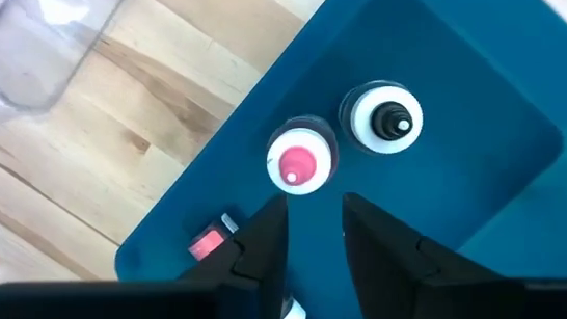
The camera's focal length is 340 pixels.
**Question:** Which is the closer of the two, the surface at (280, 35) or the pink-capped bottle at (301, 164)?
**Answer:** the pink-capped bottle at (301, 164)

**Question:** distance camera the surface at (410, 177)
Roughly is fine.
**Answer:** ~23 cm

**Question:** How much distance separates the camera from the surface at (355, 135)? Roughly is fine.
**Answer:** ~14 cm

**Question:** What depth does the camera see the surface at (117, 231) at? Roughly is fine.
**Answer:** ~27 cm

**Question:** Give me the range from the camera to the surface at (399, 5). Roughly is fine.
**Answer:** ~21 cm

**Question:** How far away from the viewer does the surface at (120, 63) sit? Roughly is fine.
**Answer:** ~24 cm

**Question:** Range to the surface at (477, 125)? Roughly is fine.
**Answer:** ~22 cm

